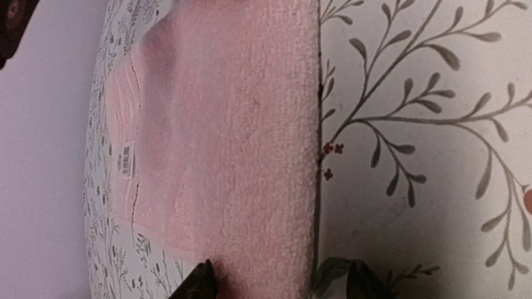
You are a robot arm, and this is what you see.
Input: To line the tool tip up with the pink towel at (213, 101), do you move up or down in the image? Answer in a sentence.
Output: Head up to aim at the pink towel at (213, 101).
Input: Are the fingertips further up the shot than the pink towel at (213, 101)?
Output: No.
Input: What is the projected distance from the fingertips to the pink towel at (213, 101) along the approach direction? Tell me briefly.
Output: 0.068 m ahead.
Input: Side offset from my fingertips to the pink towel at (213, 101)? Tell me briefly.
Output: Approximately 0.032 m left.
